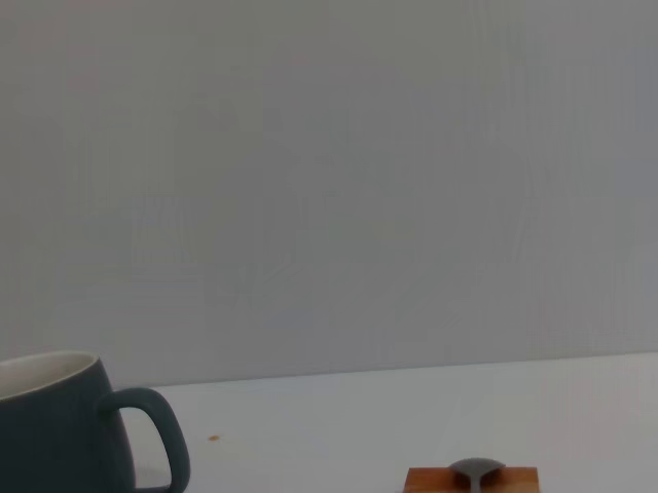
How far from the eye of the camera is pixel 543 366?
1.598 ft

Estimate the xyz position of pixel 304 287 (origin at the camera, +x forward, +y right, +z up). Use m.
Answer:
(0.515, -0.026, -0.032)

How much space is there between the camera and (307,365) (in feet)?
1.73

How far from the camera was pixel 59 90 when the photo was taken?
50.0cm

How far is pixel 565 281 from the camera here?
490 mm

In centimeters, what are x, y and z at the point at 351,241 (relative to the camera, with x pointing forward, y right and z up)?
(50.1, 1.2, 0.5)

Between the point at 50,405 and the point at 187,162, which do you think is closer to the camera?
the point at 50,405

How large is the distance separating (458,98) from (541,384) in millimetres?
219

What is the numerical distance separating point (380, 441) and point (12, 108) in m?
0.39

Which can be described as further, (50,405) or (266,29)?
(266,29)

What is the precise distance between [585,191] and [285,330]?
0.860 feet

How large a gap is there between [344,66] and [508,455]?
0.961ft

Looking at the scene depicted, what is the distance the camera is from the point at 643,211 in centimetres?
47.6

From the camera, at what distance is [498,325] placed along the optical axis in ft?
1.65

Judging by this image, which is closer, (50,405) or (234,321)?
(50,405)

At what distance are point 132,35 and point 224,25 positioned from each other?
0.240ft

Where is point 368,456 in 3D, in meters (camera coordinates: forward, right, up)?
(0.372, 0.019, -0.124)

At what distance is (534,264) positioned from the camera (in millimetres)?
490

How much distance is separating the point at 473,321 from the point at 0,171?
413mm

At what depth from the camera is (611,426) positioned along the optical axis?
37.7 cm

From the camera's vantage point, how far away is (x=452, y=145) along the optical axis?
47.5 cm
